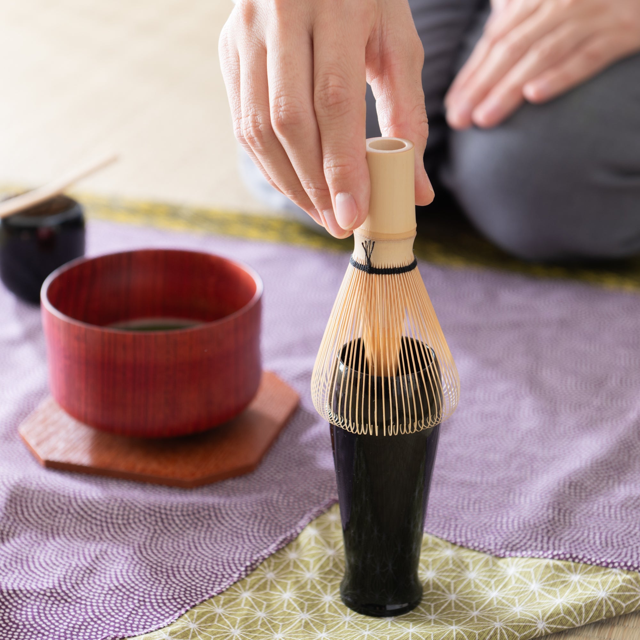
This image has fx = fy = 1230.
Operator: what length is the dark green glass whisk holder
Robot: 11.4cm
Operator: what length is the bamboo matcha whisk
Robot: 11.4cm
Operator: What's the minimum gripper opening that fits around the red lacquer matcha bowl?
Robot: 10.1cm
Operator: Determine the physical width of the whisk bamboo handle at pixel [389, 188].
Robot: 1.6cm
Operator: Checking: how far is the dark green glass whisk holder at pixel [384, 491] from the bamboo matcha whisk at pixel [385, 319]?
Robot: 7.3cm
